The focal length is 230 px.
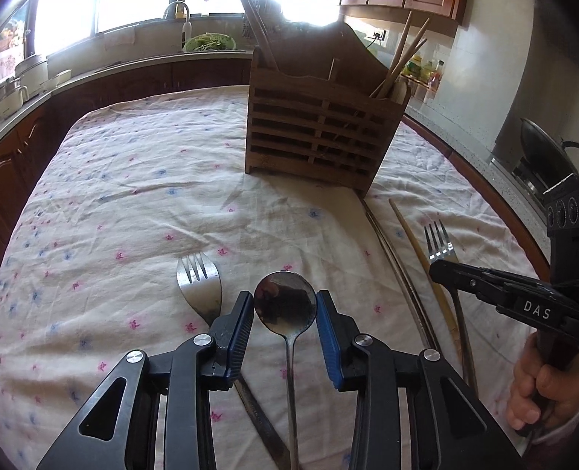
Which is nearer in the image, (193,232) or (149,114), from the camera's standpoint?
(193,232)

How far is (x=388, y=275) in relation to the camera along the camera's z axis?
7.42 inches

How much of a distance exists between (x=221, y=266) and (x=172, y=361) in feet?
0.346

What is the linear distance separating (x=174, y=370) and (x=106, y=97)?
131.2 cm

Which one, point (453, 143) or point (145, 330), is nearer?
point (145, 330)

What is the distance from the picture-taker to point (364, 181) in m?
0.246

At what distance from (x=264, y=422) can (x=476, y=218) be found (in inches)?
15.26

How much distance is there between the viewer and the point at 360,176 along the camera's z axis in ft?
0.794

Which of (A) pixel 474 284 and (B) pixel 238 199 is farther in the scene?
(B) pixel 238 199

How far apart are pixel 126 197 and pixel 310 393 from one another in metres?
0.234

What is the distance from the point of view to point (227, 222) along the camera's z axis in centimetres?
19.2

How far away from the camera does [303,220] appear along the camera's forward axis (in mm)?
213

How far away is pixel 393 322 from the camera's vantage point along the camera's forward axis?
0.519 feet

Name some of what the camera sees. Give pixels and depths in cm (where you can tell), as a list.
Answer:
- cloth (142,202): 19.1 cm
- wooden caddy (316,134): 21.1 cm
- spoon (286,297): 12.1 cm
- fork (440,243)

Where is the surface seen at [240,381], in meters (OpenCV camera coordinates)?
(-0.028, 0.086, 0.115)

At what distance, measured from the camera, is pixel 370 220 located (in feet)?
0.763

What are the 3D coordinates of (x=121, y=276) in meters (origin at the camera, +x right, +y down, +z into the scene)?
(-0.125, 0.031, 0.139)

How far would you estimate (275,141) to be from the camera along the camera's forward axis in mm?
221
